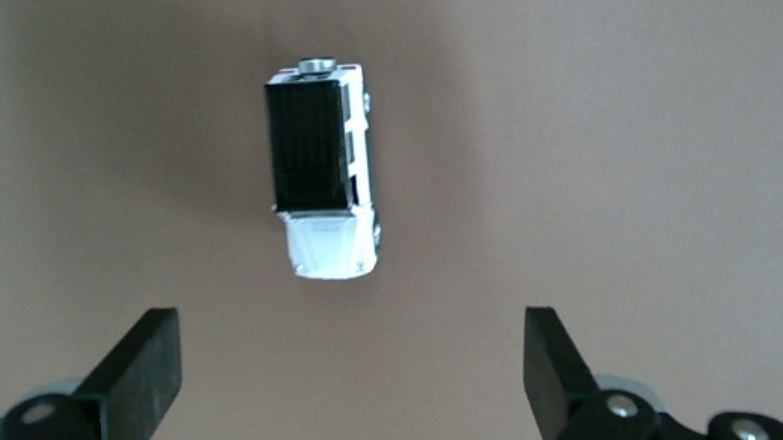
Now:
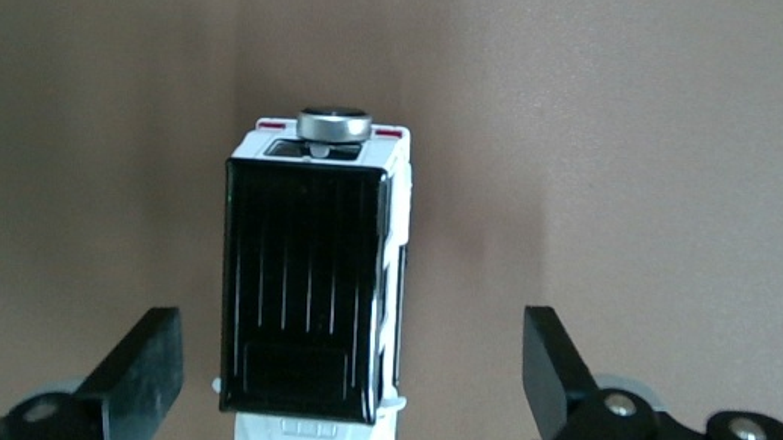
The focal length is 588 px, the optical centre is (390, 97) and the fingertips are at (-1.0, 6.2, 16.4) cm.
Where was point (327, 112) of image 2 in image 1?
[312, 58]
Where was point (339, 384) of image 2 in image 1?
[331, 189]
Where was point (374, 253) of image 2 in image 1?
[338, 119]
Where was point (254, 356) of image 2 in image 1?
[289, 180]
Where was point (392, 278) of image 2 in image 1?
[358, 142]
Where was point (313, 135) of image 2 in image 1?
[306, 70]
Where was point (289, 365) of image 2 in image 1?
[307, 182]
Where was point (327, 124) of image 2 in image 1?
[312, 64]
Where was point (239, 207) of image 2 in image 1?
[272, 108]
